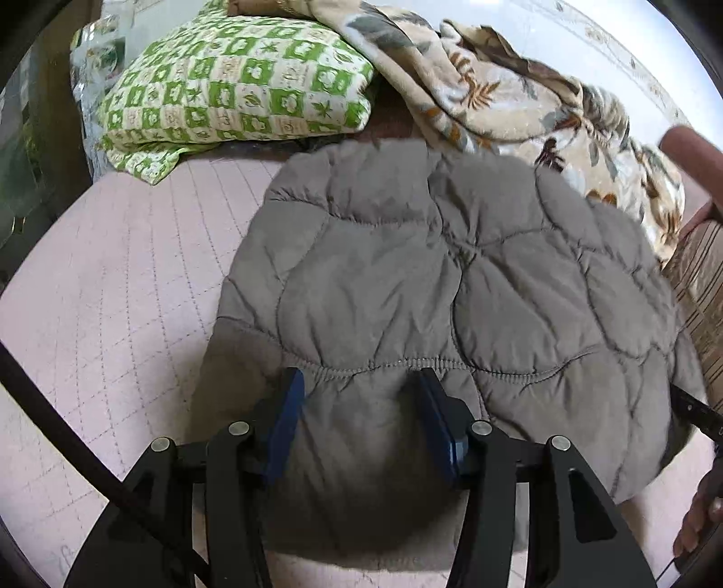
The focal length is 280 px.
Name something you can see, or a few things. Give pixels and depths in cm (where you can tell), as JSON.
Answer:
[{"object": "grey-brown quilted jacket", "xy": [452, 281], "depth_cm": 14.1}, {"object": "pink quilted mattress", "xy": [113, 289]}, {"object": "green checked pillow", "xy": [234, 95], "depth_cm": 25.3}]

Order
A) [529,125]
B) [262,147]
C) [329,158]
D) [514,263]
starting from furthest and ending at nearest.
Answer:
[262,147], [529,125], [329,158], [514,263]

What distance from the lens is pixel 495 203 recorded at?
0.548 ft

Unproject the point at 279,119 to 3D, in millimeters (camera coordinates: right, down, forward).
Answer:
(-103, -231, 286)

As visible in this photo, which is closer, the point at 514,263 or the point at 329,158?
the point at 514,263

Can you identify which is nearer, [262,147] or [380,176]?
[380,176]

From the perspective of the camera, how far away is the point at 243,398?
0.371ft

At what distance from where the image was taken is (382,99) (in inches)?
13.15

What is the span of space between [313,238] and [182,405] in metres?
0.143

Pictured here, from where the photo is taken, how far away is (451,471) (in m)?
0.064

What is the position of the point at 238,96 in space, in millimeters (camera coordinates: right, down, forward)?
(-153, -258, 255)

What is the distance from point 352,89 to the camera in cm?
25.0

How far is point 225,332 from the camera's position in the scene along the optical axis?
13.4 cm

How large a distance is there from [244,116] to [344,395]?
1.171 feet

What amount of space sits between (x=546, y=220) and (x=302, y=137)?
33.1cm

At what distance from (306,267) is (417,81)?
31.5cm

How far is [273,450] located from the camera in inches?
2.73

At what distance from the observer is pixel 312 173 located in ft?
0.612
